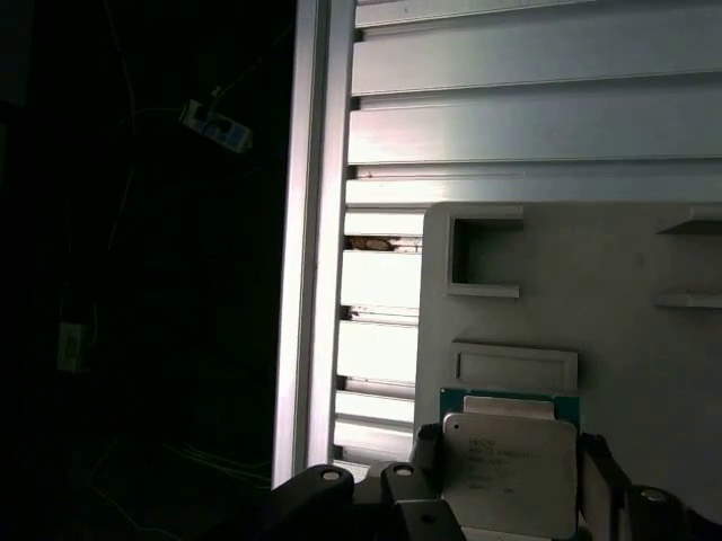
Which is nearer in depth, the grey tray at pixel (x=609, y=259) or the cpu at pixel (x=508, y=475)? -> cpu
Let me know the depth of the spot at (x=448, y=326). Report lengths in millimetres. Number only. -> 227
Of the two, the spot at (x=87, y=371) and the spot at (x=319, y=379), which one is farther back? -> spot at (x=87, y=371)
